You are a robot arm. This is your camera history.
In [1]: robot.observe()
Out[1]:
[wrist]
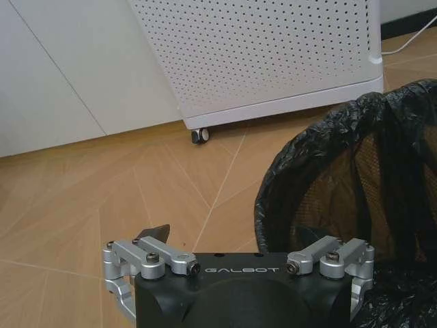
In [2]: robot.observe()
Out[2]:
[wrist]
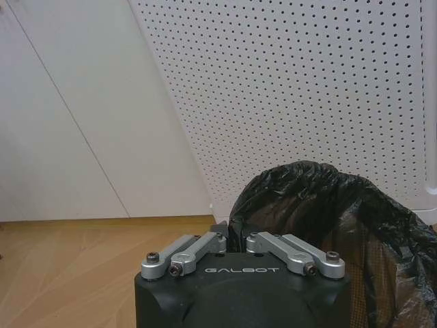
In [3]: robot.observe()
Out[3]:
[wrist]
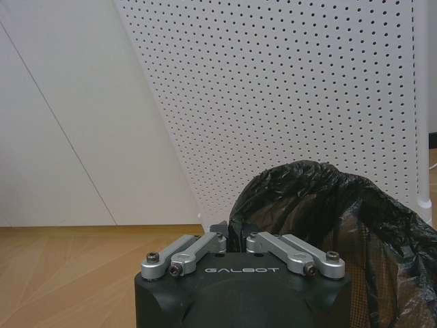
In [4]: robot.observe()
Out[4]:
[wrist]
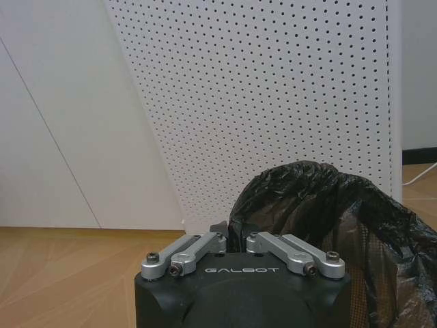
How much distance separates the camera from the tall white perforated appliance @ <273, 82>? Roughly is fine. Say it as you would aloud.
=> Twenty inches
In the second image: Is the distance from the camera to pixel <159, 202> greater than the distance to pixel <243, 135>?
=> Yes
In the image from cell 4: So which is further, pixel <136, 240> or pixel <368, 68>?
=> Pixel <136, 240>
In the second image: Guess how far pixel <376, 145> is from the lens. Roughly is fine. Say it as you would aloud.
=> Twenty-one inches
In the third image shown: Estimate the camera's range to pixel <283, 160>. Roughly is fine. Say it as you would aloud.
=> Twenty-three inches
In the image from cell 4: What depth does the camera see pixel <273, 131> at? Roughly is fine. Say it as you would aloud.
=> Twenty-two inches
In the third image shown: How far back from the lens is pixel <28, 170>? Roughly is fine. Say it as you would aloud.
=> Forty-one inches
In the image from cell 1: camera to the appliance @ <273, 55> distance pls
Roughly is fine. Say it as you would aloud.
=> Twenty-five inches
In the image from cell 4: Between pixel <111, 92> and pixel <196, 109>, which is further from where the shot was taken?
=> Pixel <111, 92>
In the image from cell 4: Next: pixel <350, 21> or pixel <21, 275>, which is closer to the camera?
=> Pixel <350, 21>
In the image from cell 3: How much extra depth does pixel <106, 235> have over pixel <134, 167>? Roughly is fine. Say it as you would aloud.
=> Eleven inches
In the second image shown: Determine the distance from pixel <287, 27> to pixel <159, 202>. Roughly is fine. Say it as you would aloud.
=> Twenty-six inches
